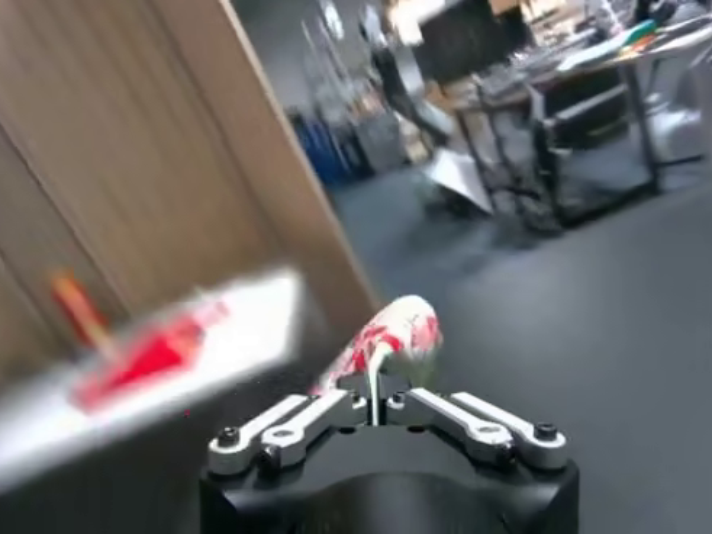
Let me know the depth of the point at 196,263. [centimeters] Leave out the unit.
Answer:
141.7
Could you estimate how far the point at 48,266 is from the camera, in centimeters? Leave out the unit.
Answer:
140.8
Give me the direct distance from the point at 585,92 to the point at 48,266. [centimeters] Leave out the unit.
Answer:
374.0
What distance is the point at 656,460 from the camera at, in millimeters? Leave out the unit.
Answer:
295
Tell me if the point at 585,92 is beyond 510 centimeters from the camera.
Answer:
No
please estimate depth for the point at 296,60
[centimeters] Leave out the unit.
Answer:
695.9
